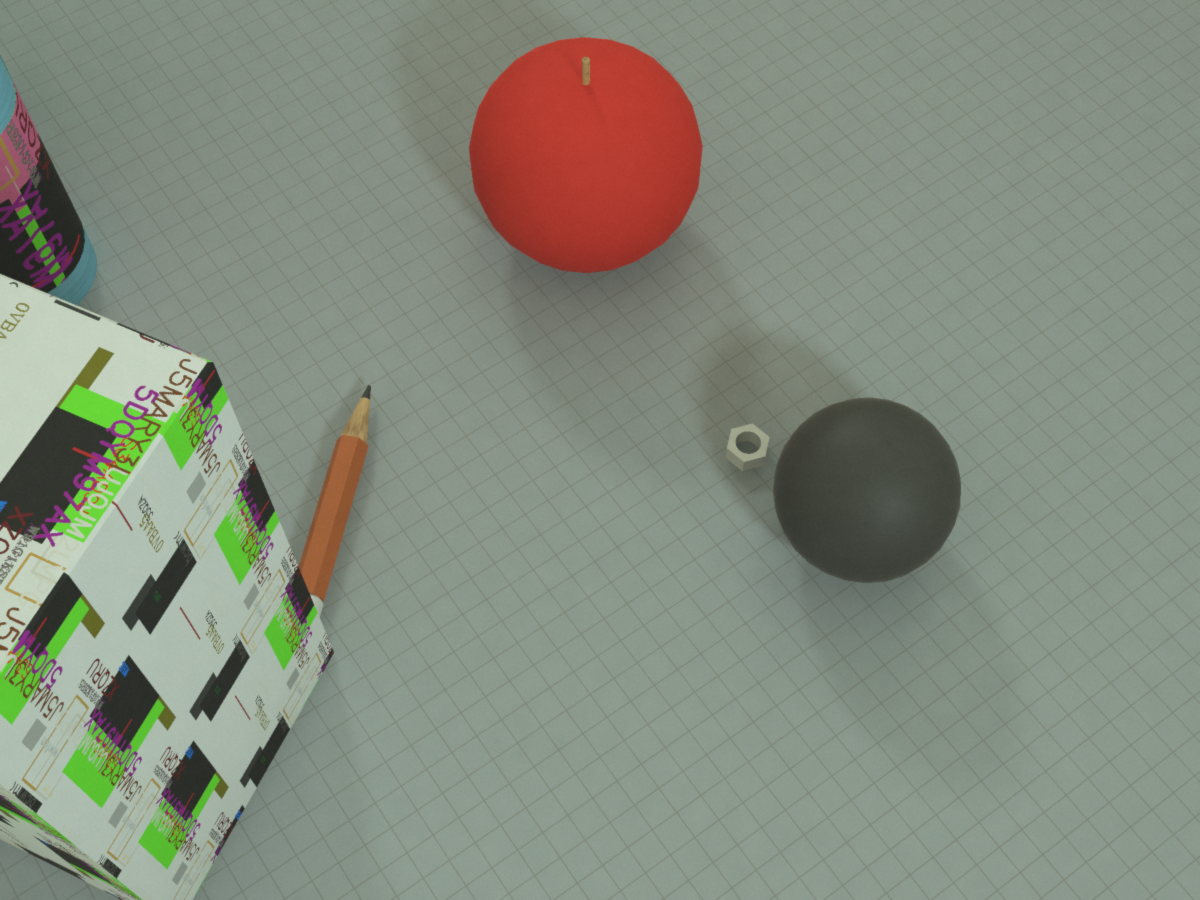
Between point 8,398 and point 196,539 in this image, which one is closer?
point 8,398

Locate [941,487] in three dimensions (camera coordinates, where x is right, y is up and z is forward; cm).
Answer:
(10.0, -1.1, 43.9)

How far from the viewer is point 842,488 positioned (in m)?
0.435

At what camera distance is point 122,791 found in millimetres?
353

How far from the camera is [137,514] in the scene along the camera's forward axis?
12.11 inches

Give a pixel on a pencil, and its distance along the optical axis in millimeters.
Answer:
(335, 503), 477 millimeters

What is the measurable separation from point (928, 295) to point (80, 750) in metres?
0.329

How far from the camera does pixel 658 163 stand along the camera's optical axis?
48.1 cm

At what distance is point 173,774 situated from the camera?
37.9 cm

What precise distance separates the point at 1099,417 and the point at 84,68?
0.397m

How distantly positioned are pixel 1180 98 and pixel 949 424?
17.7 centimetres

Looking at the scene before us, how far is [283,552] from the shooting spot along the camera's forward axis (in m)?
0.392

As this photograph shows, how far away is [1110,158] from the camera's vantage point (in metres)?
0.559

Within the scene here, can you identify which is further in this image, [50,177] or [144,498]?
[50,177]

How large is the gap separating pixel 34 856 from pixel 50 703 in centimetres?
15.5

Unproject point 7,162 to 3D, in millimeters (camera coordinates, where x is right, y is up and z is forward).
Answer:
(-181, 88, 459)

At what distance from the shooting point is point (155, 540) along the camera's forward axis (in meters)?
0.320

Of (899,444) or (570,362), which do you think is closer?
(899,444)
